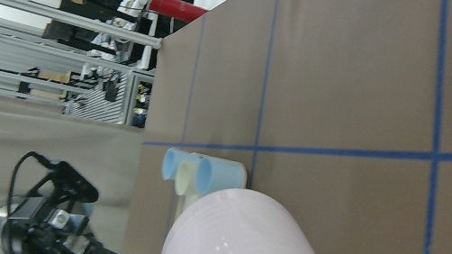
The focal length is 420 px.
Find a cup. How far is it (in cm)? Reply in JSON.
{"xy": [219, 174], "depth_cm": 81.1}
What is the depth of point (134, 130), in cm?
209.7
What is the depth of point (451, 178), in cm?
46.7
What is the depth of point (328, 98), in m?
0.682
